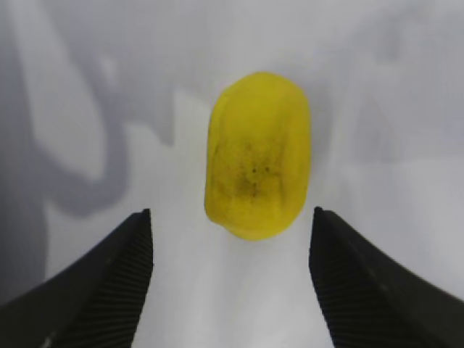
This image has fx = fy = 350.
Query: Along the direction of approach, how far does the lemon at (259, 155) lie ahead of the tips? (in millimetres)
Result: Still 21mm.
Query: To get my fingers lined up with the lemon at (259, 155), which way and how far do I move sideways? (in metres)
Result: Just about 0.011m to the right.
